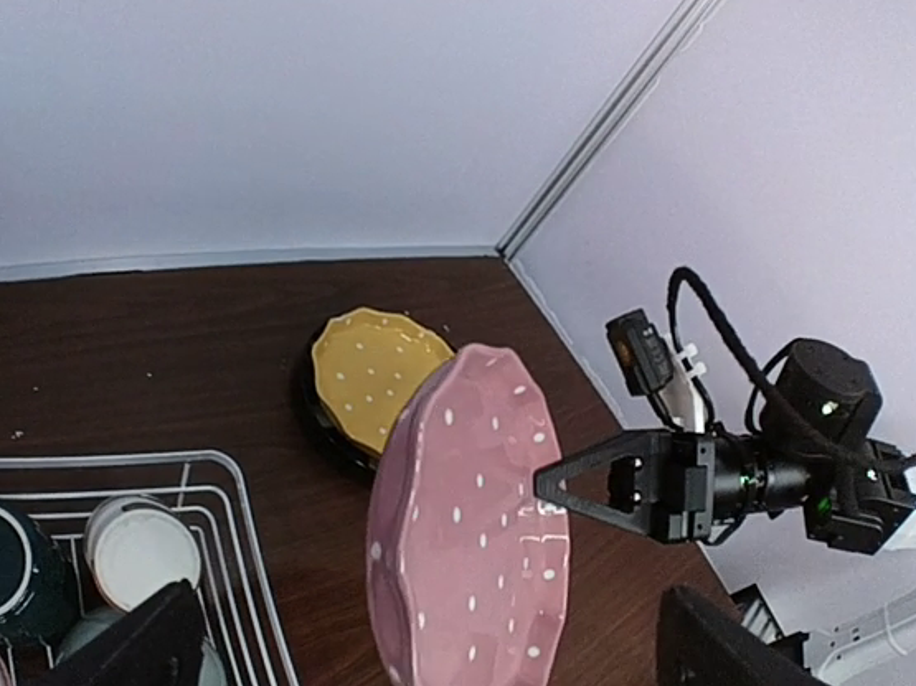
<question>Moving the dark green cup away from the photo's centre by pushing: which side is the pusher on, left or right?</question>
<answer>right</answer>
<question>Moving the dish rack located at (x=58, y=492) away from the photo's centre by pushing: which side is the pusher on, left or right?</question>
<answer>right</answer>
